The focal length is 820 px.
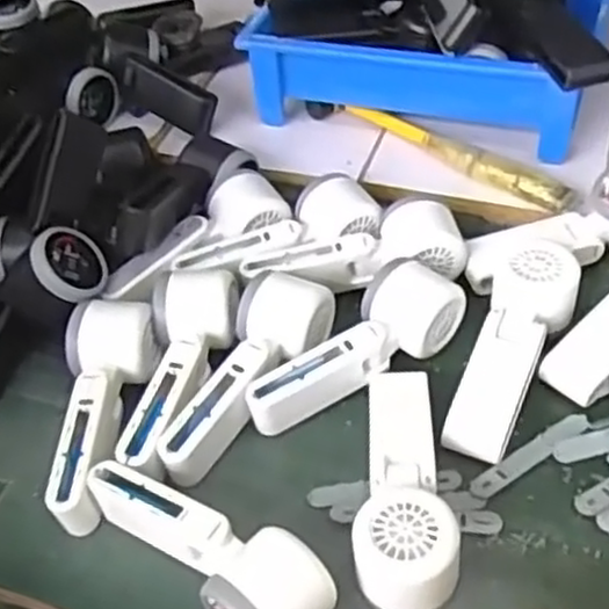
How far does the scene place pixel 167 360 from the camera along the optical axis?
570 millimetres

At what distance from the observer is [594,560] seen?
47.6 cm

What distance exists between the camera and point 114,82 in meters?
0.80

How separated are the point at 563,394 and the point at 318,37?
395 millimetres

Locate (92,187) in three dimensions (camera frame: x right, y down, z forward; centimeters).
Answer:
(-17.5, -9.6, 68.3)

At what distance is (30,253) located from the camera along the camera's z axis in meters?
0.59

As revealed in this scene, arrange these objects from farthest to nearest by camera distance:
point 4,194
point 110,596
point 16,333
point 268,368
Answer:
1. point 4,194
2. point 16,333
3. point 268,368
4. point 110,596

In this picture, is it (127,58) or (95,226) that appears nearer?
(95,226)

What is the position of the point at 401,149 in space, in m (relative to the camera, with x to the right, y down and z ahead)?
(0.087, -0.138, 0.737)

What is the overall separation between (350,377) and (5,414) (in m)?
0.26

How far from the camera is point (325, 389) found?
21.99 inches

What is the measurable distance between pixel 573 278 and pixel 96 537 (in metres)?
0.36

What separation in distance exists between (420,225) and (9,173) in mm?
346

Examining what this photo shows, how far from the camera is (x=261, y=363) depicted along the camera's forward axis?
0.56 meters

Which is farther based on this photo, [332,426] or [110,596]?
[332,426]

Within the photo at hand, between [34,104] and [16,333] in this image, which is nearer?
[16,333]

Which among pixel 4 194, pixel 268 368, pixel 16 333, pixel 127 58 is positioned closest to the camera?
pixel 268 368

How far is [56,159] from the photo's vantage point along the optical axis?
650mm

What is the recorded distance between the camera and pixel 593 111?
772mm

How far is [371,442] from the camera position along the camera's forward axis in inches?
20.11

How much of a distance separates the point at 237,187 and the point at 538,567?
1.225 ft

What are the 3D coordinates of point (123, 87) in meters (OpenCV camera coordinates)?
(-0.175, -0.210, 0.805)

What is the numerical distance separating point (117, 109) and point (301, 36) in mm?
198
